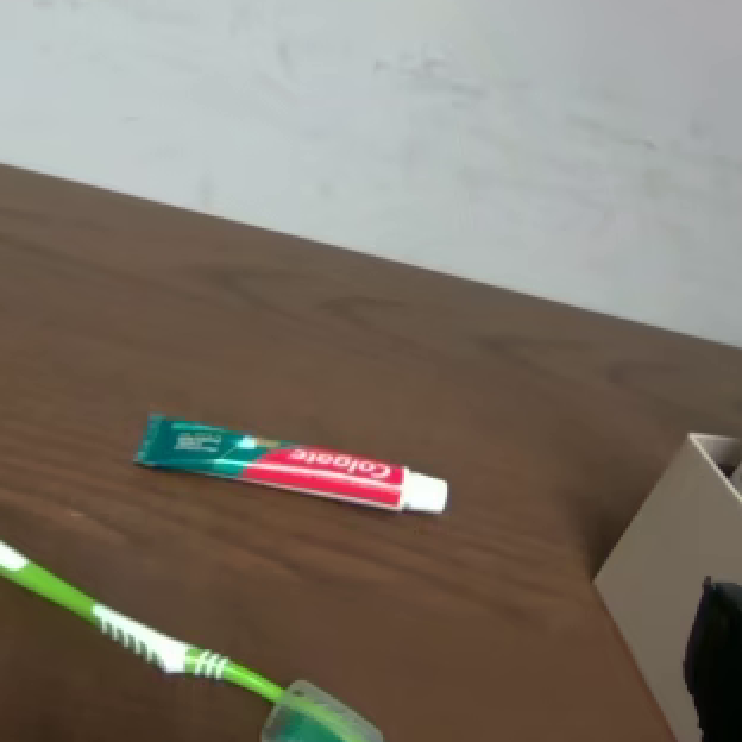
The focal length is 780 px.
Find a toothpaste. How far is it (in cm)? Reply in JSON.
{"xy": [196, 448], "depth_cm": 36.2}
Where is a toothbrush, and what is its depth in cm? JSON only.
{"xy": [324, 738], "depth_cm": 25.2}
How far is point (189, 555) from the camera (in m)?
0.322
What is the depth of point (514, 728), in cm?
28.9
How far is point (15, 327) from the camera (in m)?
0.428
